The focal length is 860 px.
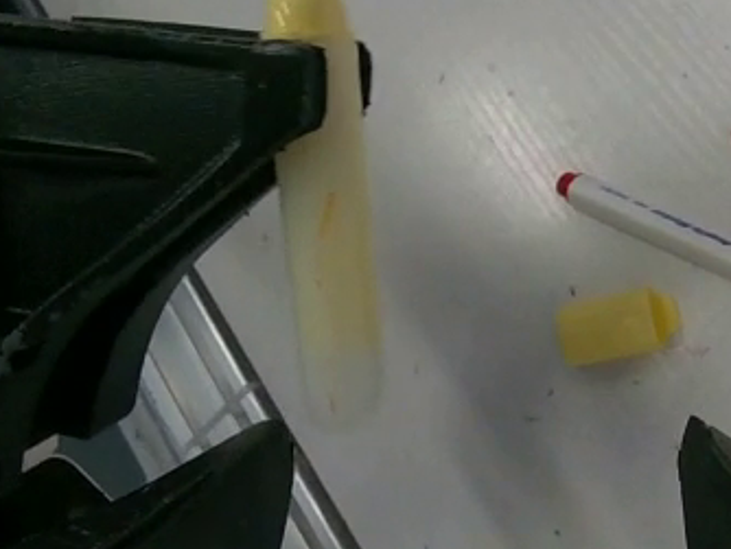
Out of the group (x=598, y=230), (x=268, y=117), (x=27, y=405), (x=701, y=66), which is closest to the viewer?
(x=268, y=117)

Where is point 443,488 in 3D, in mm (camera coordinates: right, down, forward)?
(34, 94, 371)

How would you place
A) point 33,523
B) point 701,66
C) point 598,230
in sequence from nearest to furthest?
point 33,523, point 701,66, point 598,230

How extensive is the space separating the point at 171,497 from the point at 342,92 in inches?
3.38

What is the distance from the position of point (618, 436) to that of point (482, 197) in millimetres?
113

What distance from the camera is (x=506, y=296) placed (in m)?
0.353

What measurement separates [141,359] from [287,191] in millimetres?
85

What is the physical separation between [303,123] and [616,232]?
0.656 ft

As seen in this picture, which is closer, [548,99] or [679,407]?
[679,407]

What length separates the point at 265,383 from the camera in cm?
43.1

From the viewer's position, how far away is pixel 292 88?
155 mm

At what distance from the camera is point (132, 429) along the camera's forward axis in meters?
0.482

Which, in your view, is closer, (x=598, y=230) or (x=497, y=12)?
(x=598, y=230)

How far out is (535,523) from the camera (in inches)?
13.54

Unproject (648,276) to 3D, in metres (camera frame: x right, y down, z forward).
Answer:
(0.108, 0.000, 0.317)

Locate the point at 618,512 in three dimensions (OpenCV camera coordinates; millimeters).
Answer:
(98, 94, 322)

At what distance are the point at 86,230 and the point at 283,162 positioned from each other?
0.129 feet

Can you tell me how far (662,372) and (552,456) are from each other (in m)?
0.058

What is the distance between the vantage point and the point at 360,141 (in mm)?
171

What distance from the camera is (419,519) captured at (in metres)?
0.378

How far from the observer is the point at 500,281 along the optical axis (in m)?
0.355

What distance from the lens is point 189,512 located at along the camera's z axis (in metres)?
0.107

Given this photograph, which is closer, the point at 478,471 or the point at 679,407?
the point at 679,407
